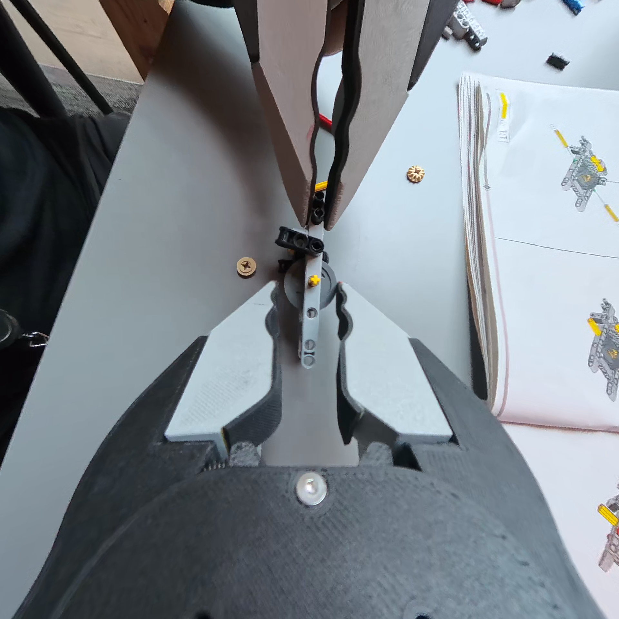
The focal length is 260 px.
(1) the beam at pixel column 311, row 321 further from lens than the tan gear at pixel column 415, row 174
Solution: no
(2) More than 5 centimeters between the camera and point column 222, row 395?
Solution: yes
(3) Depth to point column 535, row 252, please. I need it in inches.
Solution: 7.0 inches
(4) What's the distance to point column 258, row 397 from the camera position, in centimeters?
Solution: 7.2 centimeters
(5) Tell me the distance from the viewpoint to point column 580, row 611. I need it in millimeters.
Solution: 40 millimeters
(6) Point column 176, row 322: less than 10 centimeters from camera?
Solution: no
